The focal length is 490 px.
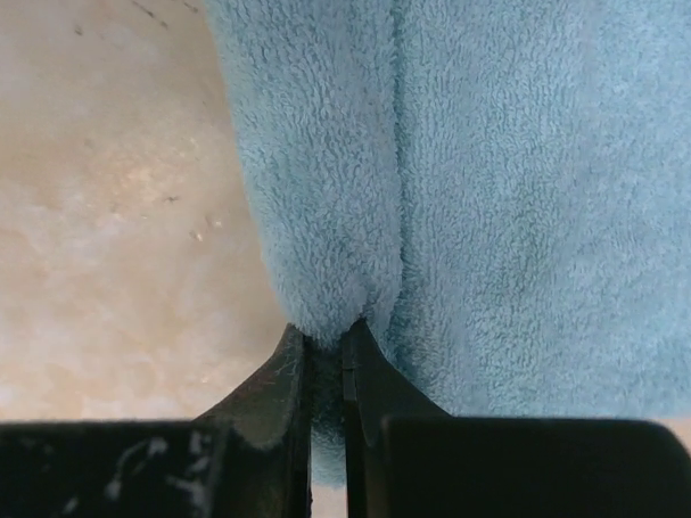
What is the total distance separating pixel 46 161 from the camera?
13.3cm

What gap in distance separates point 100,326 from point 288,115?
86 mm

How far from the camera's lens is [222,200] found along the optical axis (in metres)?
0.14

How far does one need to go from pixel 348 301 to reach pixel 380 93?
0.190 ft

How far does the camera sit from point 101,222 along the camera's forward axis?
140 mm

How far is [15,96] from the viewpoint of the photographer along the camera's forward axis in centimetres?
12.7

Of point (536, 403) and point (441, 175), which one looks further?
point (536, 403)

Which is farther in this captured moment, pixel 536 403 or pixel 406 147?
pixel 536 403

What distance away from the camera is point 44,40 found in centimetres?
12.5

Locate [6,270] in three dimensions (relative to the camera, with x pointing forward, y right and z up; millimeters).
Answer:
(140, -97, -3)

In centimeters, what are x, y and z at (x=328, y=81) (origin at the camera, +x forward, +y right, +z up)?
(12.2, -0.4, 4.4)

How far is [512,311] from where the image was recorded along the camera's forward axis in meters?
0.16

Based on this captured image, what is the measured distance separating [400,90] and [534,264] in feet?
0.23

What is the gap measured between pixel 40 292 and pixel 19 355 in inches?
0.86

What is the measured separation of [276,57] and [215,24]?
0.02 metres

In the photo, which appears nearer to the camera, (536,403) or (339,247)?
(339,247)

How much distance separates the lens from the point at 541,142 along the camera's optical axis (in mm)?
148

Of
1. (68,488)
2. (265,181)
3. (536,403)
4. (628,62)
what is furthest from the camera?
(536,403)

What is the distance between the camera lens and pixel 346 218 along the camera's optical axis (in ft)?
0.42

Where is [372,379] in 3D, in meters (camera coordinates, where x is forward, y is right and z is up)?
(0.094, 0.005, -0.023)

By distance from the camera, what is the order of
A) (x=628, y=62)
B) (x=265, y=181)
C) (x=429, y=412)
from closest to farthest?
(x=429, y=412) → (x=265, y=181) → (x=628, y=62)

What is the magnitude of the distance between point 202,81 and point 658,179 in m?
0.14

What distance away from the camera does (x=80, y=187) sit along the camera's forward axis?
13.6 cm
